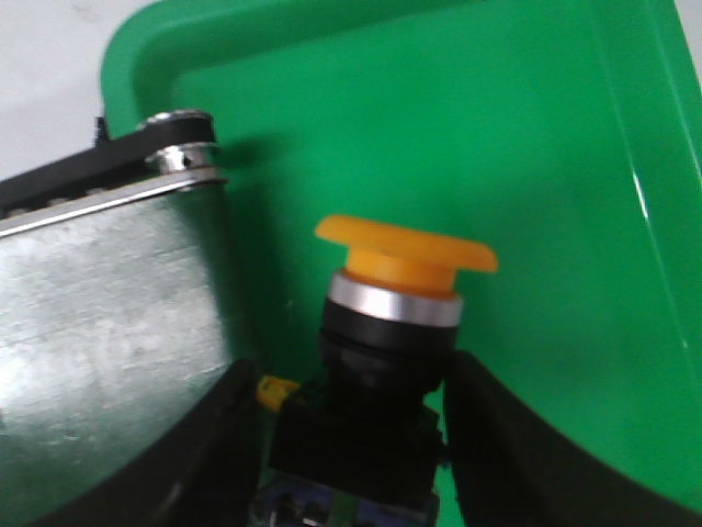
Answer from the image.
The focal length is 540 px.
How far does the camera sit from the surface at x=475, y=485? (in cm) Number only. 6.9
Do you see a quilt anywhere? No
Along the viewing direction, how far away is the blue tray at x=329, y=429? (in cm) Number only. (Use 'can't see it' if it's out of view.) can't see it
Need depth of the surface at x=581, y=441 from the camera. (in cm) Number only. 27.3
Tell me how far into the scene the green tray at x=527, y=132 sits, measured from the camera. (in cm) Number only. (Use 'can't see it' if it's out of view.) 27.8
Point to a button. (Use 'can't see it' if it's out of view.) x=389, y=331
